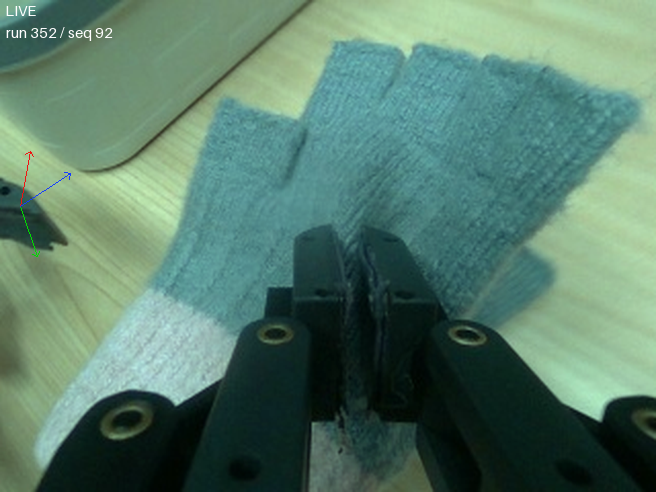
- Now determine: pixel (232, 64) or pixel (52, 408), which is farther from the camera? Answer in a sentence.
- Of pixel (232, 64) and pixel (52, 408), the one sitting further away is pixel (232, 64).
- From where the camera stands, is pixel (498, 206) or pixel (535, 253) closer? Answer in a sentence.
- Comparing pixel (498, 206) with pixel (535, 253), the nearer to the camera is pixel (498, 206).
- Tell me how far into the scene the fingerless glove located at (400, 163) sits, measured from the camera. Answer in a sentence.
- From the lens, the fingerless glove located at (400, 163) is about 10.7 cm away.
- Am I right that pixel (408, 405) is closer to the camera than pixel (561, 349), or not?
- yes
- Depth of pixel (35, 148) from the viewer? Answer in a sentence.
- Judging by eye, pixel (35, 148) is 24.0 cm from the camera.
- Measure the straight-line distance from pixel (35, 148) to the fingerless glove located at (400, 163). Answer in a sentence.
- Measured in 3D, the distance from pixel (35, 148) to the fingerless glove located at (400, 163) is 22.8 cm.
